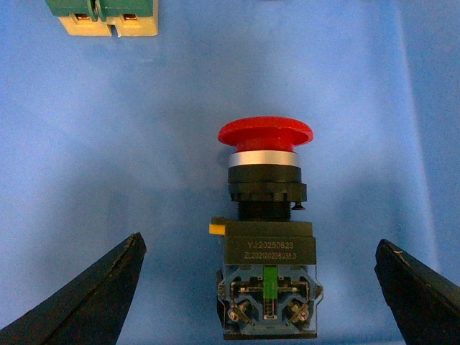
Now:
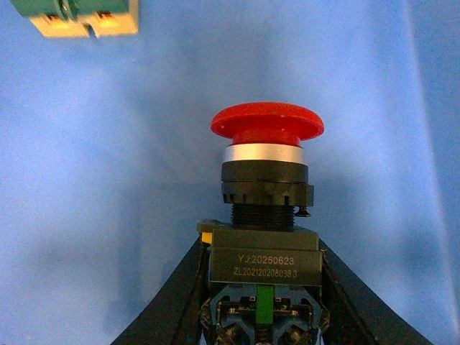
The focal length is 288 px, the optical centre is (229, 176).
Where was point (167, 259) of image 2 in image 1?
[179, 251]
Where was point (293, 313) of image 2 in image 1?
[293, 289]
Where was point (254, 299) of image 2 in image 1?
[261, 278]
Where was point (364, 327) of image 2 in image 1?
on the gripper
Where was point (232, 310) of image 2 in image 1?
[242, 289]
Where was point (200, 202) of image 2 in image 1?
[209, 200]
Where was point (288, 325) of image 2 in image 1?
[290, 300]
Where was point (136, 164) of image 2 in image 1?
[152, 165]
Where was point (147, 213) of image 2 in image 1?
[161, 209]
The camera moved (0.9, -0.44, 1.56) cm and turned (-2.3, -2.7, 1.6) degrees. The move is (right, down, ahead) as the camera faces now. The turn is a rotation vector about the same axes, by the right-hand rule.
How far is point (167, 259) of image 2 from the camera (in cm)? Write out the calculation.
Match in image 1: (179, 251)
Lens distortion: small
Corrected for the turn = (179, 251) rotated by (2.3, 2.7, -1.6) degrees = (195, 239)
Disparity in x = 195 - 167 = 28 px
Pixels from centre = 195 - 229 = -34 px
Depth = (focal length × move right - pixels from centre × move ahead) / disparity = (288 × 0.9 - (-34) × 1.56) / 28 = (259.2 - (-53.04)) / 28 = 312.24 / 28 = 11.2 cm
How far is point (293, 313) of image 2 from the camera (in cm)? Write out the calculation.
Match in image 1: (293, 289)
Lens distortion: small
Corrected for the turn = (293, 289) rotated by (2.3, 2.7, -1.6) degrees = (309, 275)
Disparity in y = 275 - 313 = -38 px
Pixels from centre = 275 - 176 = 99 px
Depth = (focal length × move down - pixels from centre × move ahead) / disparity = (288 × (-0.44) - 99 × 1.56) / (-38) = (-126.72 - 154.44) / (-38) = -281.16 / (-38) = 7.4 cm
